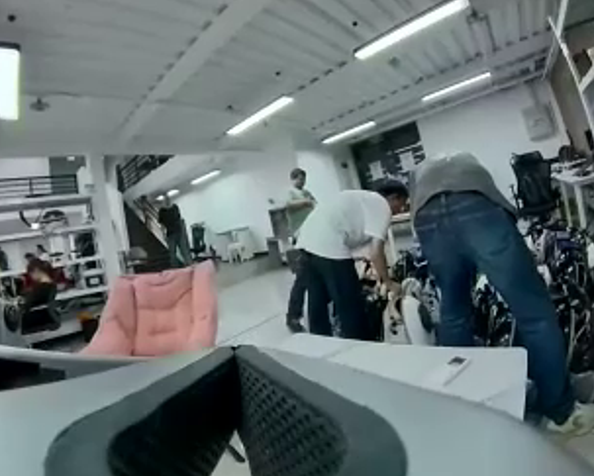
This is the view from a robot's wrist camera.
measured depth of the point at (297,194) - 3.87 metres
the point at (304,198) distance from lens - 3.82 metres
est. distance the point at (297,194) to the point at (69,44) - 3.10 metres
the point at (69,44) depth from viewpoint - 1.70 metres
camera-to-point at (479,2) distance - 2.47 metres
